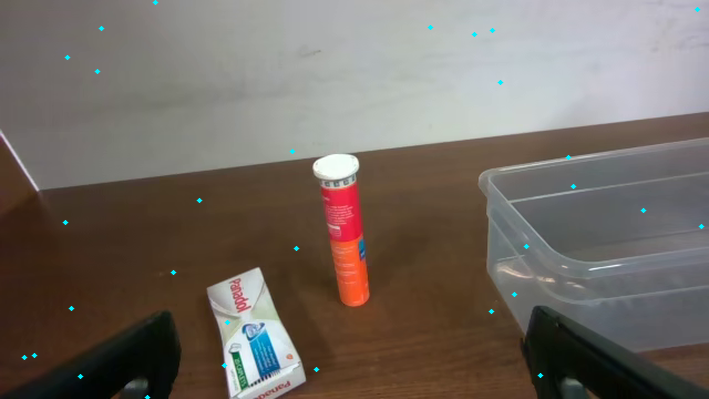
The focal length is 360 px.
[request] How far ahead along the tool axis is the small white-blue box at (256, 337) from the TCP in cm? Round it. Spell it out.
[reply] twelve centimetres
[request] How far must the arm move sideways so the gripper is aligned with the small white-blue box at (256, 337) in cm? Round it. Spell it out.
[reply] left by seven centimetres
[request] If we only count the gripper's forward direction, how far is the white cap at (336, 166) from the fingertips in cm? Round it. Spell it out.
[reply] eighteen centimetres
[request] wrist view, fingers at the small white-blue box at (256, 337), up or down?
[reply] down
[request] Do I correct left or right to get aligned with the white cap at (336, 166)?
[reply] left
